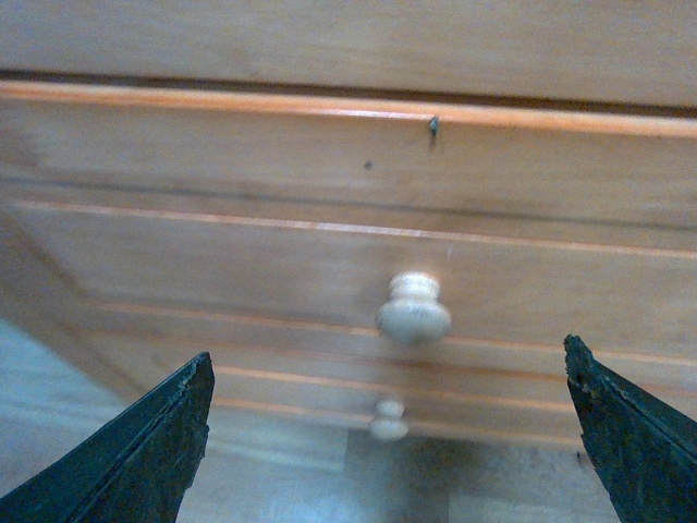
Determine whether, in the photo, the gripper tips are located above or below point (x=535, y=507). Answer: In the photo, the gripper tips are above point (x=535, y=507).
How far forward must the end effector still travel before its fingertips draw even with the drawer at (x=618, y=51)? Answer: Approx. 0.5in.
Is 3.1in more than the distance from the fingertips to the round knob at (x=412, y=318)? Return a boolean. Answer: True
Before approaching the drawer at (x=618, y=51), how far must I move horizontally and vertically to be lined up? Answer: Shift it 1.7in to the right and 2.5in up.
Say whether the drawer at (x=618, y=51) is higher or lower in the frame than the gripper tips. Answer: In the frame, the drawer at (x=618, y=51) appears higher than the gripper tips.
